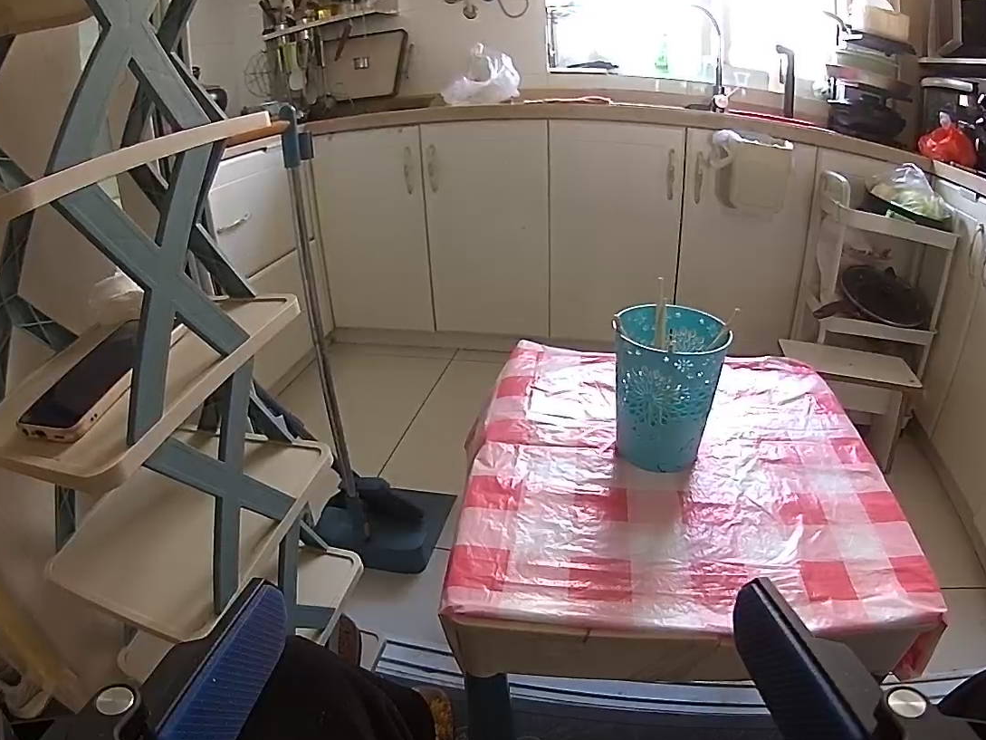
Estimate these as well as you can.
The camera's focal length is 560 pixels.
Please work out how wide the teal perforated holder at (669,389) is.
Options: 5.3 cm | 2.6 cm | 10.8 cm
10.8 cm
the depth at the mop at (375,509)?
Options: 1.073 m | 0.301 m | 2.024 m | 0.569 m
1.073 m
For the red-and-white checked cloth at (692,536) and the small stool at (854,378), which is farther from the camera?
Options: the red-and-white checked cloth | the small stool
the small stool
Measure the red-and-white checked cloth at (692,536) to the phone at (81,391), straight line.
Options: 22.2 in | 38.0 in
22.2 in
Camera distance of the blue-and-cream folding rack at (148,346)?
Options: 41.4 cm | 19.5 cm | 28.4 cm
28.4 cm
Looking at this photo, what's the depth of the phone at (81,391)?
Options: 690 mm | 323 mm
323 mm
